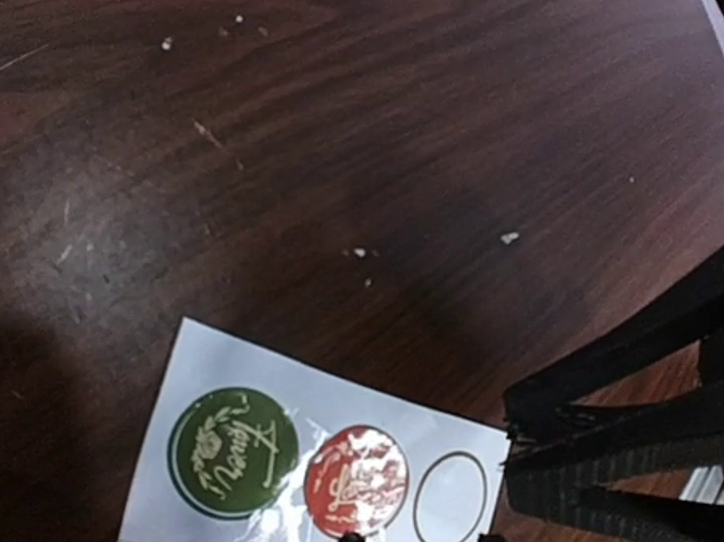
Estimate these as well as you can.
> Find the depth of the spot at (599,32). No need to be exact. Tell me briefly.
Depth: 238 mm.
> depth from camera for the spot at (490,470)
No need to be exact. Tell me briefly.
165 mm from the camera.
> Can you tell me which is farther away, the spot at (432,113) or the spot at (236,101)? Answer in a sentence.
I'd go with the spot at (432,113).
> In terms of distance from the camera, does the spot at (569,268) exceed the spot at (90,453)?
Yes
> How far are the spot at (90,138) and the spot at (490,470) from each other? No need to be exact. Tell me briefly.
Approximately 151 mm.
